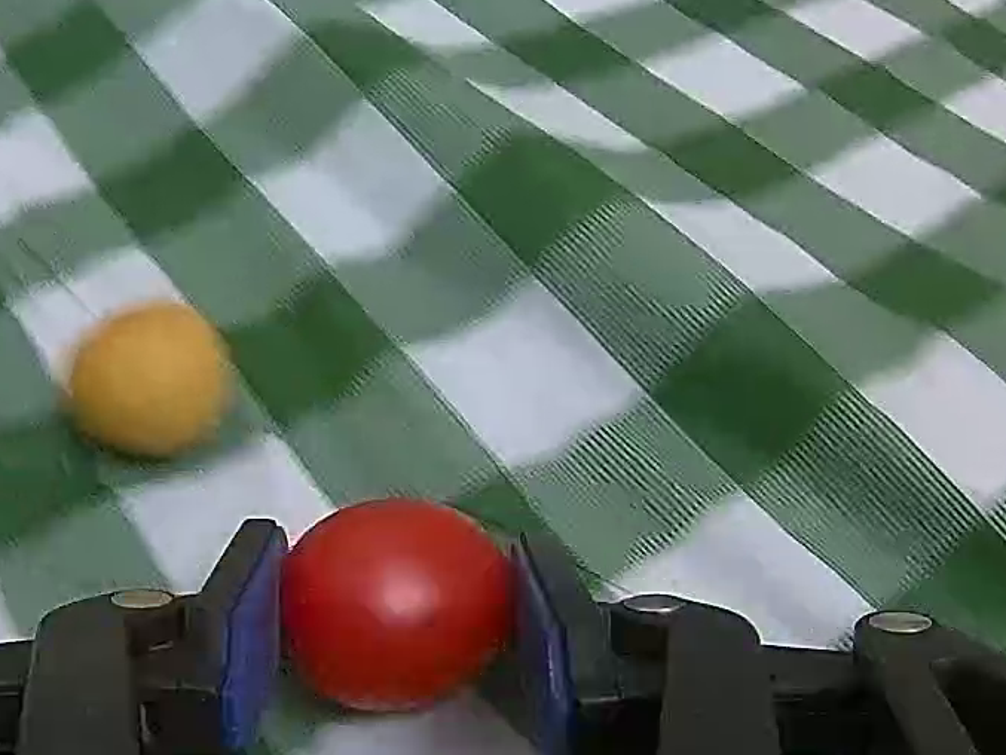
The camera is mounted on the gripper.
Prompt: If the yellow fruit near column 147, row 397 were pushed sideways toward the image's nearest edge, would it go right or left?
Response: left

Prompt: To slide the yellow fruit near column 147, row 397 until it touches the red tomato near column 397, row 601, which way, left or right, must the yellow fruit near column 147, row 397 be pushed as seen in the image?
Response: right

